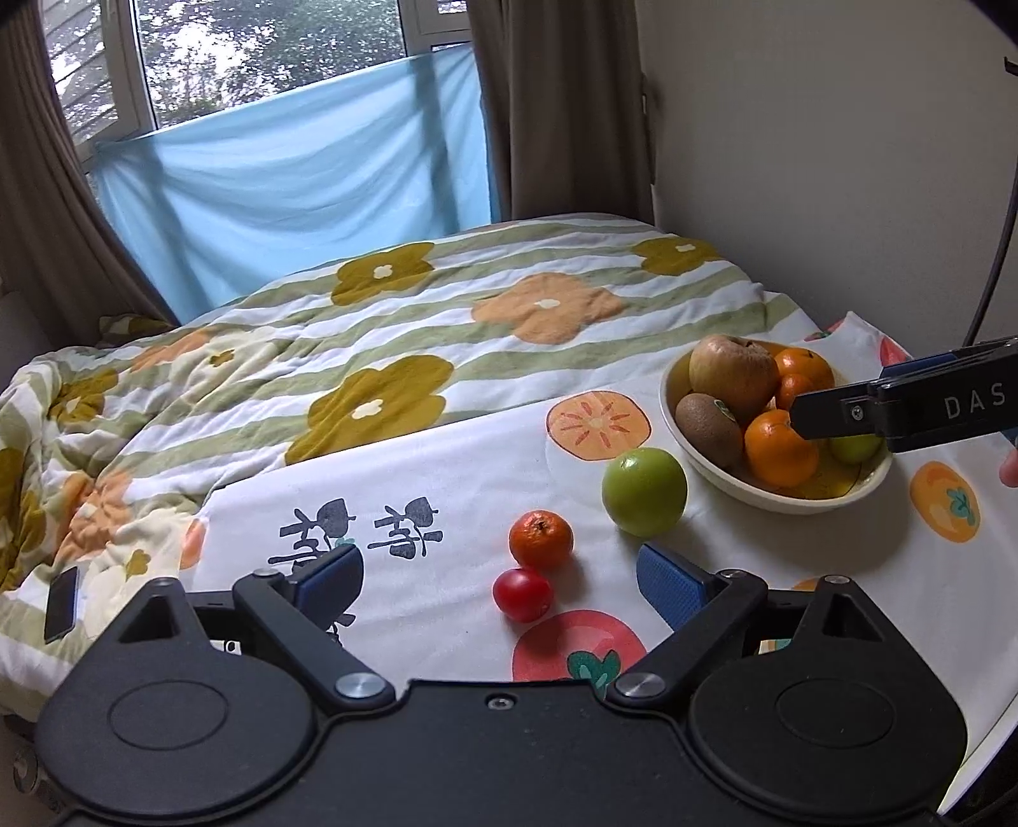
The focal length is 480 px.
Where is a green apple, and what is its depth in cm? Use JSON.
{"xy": [644, 489], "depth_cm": 27.1}
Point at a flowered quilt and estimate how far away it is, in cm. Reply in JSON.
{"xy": [411, 337], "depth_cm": 86.2}
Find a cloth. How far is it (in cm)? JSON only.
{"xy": [235, 199], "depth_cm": 119.5}
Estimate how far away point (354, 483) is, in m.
0.36
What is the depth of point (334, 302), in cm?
105.4
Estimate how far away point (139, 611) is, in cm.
7.3
